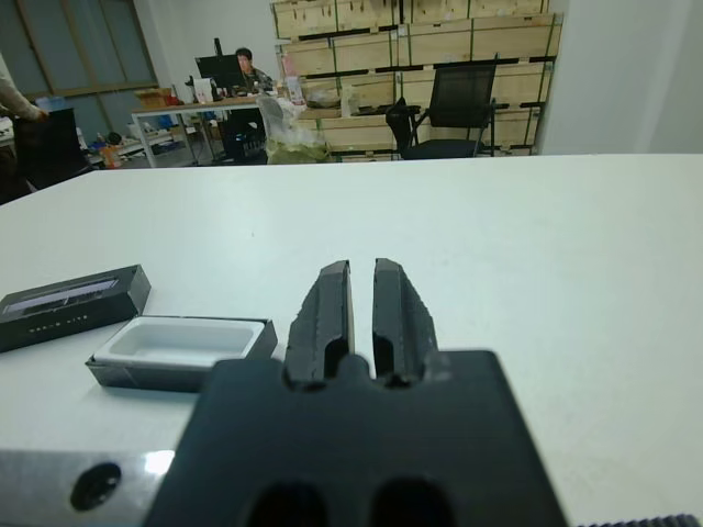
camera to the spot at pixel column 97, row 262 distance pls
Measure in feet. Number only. 1.2
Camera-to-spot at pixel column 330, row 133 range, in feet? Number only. 7.6
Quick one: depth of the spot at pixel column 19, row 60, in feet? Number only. 10.0
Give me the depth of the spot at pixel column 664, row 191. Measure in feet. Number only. 1.3
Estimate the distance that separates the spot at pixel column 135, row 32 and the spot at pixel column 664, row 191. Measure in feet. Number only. 18.9
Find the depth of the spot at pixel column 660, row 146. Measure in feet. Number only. 4.8
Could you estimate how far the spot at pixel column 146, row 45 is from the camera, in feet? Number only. 13.3
